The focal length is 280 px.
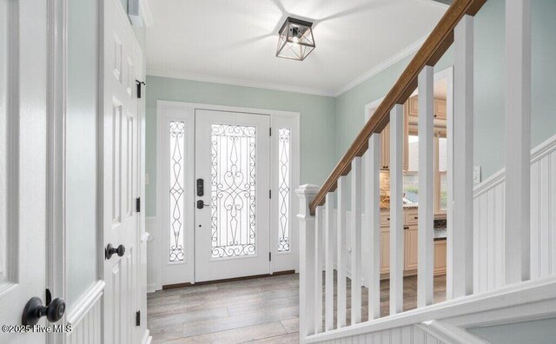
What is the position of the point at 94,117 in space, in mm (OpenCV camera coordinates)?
(-733, -217, 1120)

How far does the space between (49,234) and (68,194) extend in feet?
0.51

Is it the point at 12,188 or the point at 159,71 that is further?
the point at 159,71

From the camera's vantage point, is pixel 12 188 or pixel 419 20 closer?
pixel 12 188

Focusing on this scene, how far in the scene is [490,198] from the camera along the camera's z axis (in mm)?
1727

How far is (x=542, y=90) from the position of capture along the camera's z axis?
1.65 m

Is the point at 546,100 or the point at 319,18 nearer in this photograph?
the point at 546,100

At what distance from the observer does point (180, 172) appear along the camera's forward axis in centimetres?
329

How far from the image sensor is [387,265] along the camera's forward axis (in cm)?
333

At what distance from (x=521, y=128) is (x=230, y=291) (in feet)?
10.1

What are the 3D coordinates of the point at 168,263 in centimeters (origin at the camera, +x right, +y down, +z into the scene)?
(-126, 105, 323)

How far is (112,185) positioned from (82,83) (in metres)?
0.50

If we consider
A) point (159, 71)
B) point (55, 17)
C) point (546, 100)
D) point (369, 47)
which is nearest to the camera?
point (55, 17)

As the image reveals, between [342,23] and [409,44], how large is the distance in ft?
2.69

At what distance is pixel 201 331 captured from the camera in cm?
228

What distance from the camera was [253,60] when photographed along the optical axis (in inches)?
118

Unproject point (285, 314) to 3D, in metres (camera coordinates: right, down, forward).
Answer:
(0.07, 1.30, 2.55)

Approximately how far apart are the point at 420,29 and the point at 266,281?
10.0 feet

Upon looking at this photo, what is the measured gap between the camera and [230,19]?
226 cm

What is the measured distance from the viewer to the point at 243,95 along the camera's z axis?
3.58 metres

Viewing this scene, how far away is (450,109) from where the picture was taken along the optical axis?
210 cm

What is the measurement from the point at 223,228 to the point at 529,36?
3264 millimetres

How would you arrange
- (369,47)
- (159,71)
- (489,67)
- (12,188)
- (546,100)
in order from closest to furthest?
1. (12,188)
2. (546,100)
3. (489,67)
4. (369,47)
5. (159,71)
